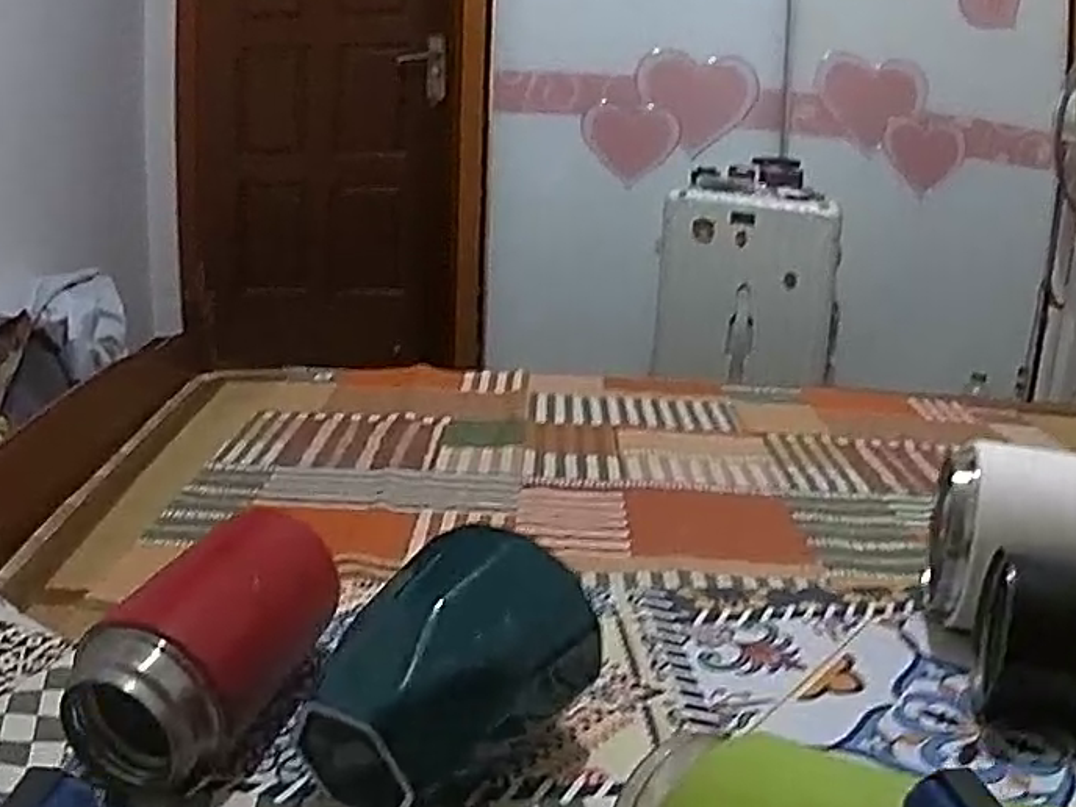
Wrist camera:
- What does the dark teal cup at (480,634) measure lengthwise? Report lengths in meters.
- 0.102 m.
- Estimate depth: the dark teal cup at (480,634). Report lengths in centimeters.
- 27.9 cm.
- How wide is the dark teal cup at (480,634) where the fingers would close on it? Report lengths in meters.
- 0.060 m.
